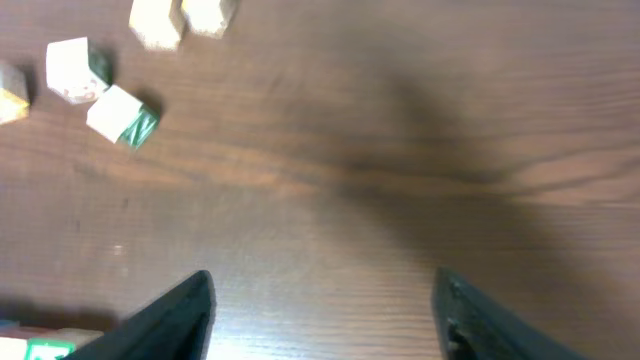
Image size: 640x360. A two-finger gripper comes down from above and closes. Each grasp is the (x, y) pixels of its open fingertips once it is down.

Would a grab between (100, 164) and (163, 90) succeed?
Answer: Yes

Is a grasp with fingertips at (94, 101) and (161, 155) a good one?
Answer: Yes

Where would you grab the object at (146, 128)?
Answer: [[95, 156], [162, 92]]

